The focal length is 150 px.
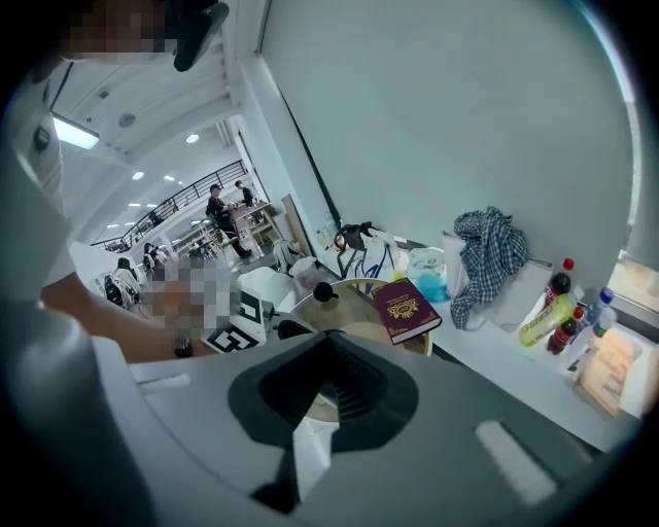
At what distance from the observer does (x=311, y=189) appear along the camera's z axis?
1424 millimetres

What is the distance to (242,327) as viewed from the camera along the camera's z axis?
0.16m

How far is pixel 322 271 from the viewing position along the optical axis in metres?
1.94

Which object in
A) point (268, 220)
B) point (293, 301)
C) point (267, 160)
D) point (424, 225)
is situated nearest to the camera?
point (424, 225)

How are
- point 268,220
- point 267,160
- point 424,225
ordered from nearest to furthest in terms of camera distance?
point 424,225, point 267,160, point 268,220

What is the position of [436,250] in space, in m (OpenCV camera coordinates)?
(0.486, -0.026, 0.621)

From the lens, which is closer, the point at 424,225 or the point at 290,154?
the point at 424,225

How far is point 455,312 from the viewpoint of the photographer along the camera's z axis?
0.39m

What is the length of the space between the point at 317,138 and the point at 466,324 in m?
1.41

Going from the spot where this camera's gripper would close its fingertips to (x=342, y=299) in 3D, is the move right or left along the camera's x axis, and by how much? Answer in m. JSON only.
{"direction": "right", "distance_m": 0.074}

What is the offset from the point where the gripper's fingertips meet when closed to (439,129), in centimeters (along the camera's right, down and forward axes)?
(37.2, -47.3, 25.4)

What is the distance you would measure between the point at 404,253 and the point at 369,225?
0.28 metres

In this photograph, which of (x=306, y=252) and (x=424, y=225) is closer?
(x=424, y=225)

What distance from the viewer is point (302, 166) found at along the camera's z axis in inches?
52.58

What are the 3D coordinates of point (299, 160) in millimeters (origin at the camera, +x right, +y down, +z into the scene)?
(-275, -903, 1310)

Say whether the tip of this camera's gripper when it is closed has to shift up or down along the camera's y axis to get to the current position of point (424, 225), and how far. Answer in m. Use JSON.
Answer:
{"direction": "up", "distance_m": 0.193}

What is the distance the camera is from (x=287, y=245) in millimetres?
2067

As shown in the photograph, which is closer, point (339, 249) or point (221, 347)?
point (221, 347)

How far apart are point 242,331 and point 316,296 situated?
563 mm

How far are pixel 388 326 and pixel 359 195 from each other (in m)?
0.83

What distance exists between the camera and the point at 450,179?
428mm

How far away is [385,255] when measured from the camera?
0.81 metres

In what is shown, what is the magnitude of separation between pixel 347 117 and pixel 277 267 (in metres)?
1.91

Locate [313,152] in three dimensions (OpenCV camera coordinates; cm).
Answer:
(-13.2, -91.4, 122.3)

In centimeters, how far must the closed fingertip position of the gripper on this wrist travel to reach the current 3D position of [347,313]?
69.0

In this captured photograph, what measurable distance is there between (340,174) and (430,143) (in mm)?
718

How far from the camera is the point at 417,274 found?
648mm
